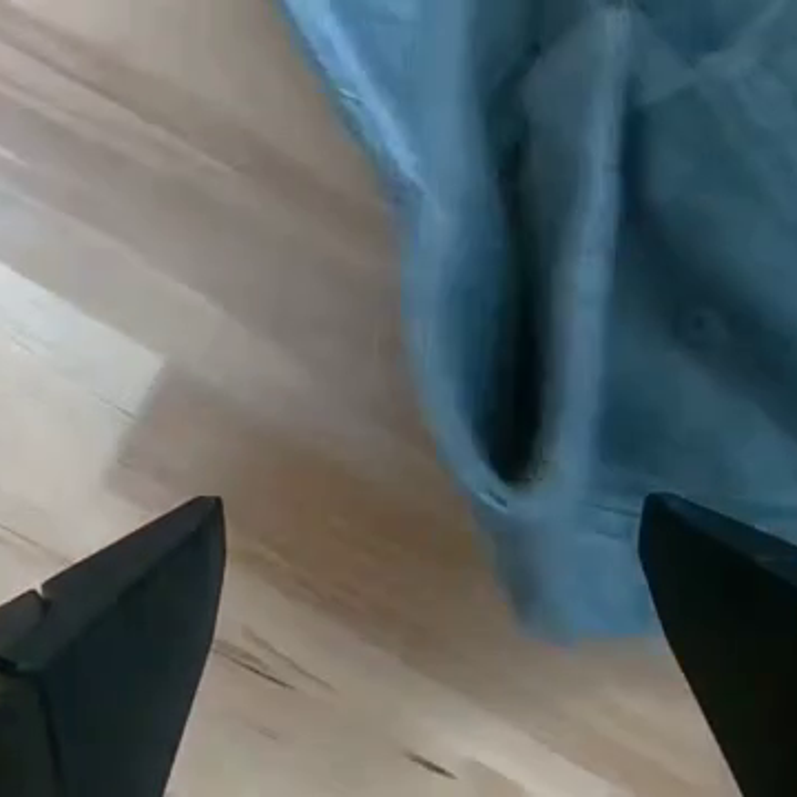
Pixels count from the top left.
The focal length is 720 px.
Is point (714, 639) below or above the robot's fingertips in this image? below
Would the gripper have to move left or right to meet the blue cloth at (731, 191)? right
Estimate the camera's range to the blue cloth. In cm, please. 13.3 cm
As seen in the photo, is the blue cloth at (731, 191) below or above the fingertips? above
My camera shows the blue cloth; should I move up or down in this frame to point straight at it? up
